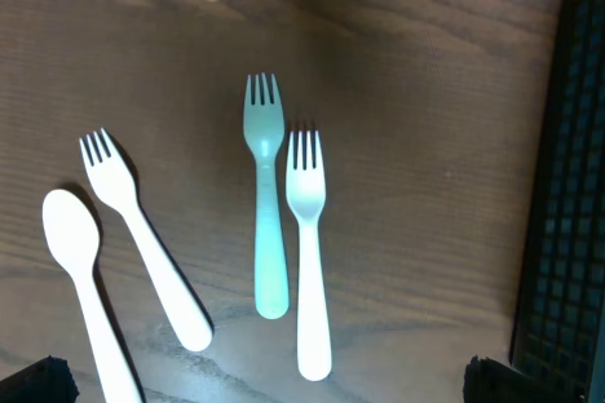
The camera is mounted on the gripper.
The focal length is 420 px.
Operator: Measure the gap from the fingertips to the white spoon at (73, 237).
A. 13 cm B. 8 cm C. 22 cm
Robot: C
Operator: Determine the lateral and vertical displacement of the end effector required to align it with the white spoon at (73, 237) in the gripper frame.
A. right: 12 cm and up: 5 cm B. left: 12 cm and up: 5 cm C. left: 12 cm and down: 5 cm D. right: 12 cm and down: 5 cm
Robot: C
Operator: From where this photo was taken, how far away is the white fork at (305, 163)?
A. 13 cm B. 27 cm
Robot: B
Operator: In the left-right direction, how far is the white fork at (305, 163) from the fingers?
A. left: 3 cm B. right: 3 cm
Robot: B
